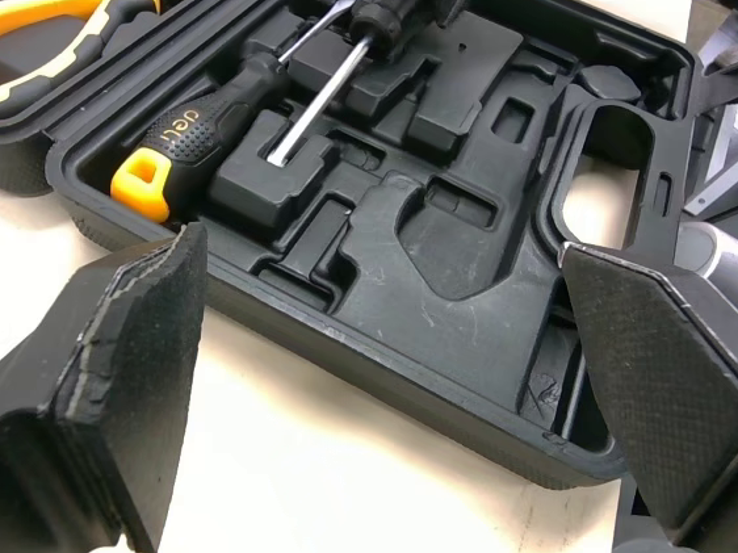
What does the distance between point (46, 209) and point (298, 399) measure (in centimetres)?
11.5

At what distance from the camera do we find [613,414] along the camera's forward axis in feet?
0.27

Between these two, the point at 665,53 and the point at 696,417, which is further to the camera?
the point at 665,53

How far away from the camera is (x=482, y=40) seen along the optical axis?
0.872ft

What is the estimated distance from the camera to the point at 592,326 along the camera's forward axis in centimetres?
9.1

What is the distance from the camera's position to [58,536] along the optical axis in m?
0.06

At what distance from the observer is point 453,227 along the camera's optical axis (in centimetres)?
20.3

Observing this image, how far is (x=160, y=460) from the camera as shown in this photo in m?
0.07

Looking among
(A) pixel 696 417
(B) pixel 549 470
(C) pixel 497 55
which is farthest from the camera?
(C) pixel 497 55

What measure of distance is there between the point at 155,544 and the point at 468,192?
177 millimetres

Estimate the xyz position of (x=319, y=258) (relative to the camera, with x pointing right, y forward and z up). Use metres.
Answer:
(-0.018, 0.190, 0.007)

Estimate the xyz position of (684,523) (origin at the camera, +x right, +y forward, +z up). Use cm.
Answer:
(4.1, 6.7, -3.2)

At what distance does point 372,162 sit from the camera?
21.8 cm

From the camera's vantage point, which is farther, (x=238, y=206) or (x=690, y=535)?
(x=238, y=206)

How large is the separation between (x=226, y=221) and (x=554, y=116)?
0.523 ft

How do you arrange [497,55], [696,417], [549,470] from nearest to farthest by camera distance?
[696,417], [549,470], [497,55]

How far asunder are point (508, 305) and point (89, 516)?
0.473 feet

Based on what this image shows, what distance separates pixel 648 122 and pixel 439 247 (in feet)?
0.40

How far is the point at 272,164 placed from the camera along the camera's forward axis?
0.19m

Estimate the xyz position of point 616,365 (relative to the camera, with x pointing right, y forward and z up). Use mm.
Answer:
(39, 83, -14)

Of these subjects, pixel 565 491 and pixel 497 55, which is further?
pixel 497 55

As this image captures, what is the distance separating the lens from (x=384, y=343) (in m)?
0.15
